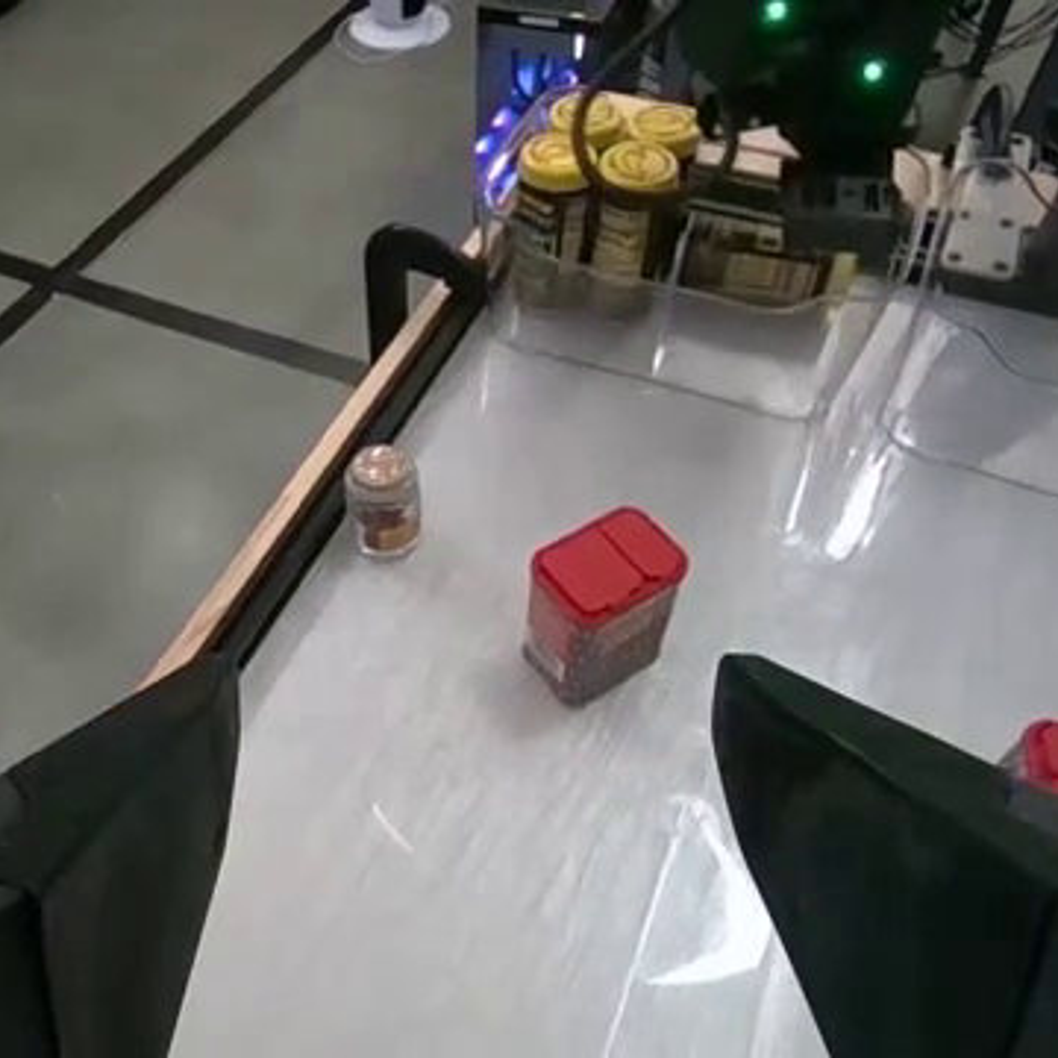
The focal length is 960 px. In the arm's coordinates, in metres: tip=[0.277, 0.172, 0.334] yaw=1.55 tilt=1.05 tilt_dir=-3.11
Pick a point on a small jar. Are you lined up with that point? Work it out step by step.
Small jar: at (383, 474)
Where the gripper would land if lowered vertically: below the picture
Error right in the picture ≈ -0.045 m
Error up in the picture ≈ 0.302 m
Picture right, in the arm's axes = (cos(yaw), sin(yaw)) = (cos(1.55), sin(1.55)) = (0.021, 1.000)
Picture up, in the arm's axes = (-sin(yaw), cos(yaw)) = (-1.000, 0.021)
Move = error right × picture right + error up × picture up = -0.045 × (0.021, 1.000) + 0.302 × (-1.000, 0.021) = (-0.303, -0.039) m
Target = tip + move = (0.277, 0.172) + (-0.303, -0.039) = (-0.026, 0.133) m
Distance to move = √((-0.303)² + (-0.039)²) = 0.305 m
Lined up (within 0.02 m)? 0.305 ≥ 0.02, so no
